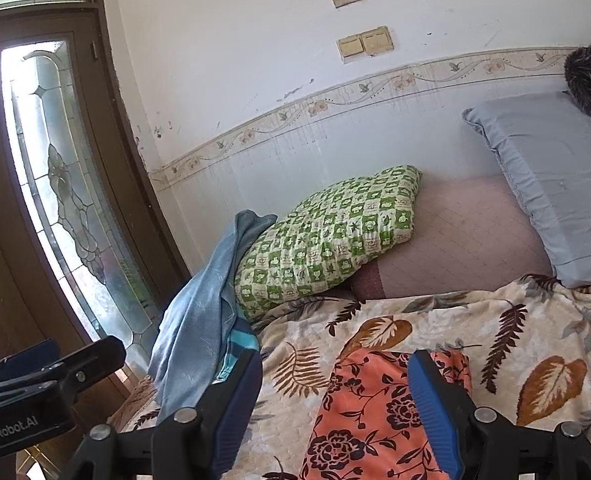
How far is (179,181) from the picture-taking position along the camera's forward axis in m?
1.35

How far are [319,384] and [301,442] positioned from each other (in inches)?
5.46

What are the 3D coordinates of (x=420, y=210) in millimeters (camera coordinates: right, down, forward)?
(323, -82, 756)

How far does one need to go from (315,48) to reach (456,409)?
1.09 meters

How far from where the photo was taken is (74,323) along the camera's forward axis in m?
0.88

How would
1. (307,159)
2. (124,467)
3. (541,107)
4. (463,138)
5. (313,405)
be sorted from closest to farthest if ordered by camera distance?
(124,467), (313,405), (541,107), (463,138), (307,159)

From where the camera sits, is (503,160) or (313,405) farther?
(503,160)

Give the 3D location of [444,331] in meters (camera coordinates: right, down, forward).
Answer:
(0.305, 0.184, 0.560)

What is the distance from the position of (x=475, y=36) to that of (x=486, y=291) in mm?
775

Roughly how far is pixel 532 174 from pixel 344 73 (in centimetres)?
65.6

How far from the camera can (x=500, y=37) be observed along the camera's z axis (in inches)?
25.27

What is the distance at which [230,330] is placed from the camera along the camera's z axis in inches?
29.62

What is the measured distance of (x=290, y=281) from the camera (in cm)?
76.5

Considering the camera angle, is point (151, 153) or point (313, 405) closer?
point (313, 405)

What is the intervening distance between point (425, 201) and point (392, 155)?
0.777ft

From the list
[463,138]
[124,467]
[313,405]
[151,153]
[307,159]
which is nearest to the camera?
[124,467]

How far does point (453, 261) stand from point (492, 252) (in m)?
0.10

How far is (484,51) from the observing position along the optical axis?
2.256 ft

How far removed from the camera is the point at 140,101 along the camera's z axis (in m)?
1.26

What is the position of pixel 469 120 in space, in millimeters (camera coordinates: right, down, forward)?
(488, -362, 743)

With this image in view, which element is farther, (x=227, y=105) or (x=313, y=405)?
(x=227, y=105)

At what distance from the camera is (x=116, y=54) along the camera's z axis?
1129 millimetres

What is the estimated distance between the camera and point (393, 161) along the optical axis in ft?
3.11
